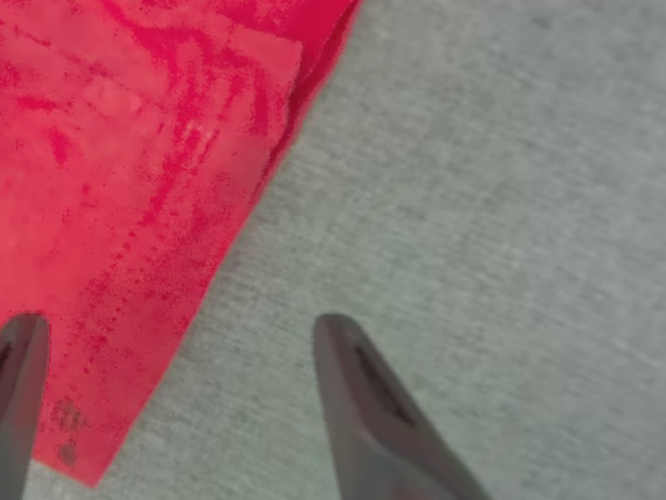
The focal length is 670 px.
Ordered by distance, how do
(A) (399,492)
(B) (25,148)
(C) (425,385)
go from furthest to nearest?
(C) (425,385) > (B) (25,148) > (A) (399,492)

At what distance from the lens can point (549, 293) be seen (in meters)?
0.143

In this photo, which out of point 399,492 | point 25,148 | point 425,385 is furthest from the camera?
point 425,385

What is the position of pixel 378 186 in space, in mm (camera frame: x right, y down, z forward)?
(8, -12, 134)

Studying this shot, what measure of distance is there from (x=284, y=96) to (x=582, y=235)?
0.208ft

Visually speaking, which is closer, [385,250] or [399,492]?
[399,492]

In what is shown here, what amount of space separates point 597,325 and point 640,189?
0.027 m

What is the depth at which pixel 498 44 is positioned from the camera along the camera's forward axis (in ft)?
0.439

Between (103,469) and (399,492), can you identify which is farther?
(103,469)

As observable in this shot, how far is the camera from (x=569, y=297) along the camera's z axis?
5.68 inches

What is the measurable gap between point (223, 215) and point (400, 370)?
4.8 centimetres

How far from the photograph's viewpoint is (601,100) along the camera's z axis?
0.139 metres

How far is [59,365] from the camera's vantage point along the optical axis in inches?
5.03

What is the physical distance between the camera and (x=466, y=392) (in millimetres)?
144

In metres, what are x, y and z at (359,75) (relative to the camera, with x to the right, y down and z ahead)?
(0.004, -0.032, 0.130)

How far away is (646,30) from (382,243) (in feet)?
0.197

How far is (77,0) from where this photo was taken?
11.5 centimetres

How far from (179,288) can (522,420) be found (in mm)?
75

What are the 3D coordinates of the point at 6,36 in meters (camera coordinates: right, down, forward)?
(-0.059, -0.040, 0.115)

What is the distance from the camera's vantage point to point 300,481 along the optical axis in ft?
0.468

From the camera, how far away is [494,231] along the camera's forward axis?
0.139 metres

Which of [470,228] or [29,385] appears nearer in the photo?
[29,385]

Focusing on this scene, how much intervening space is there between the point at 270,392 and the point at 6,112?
7.6 centimetres
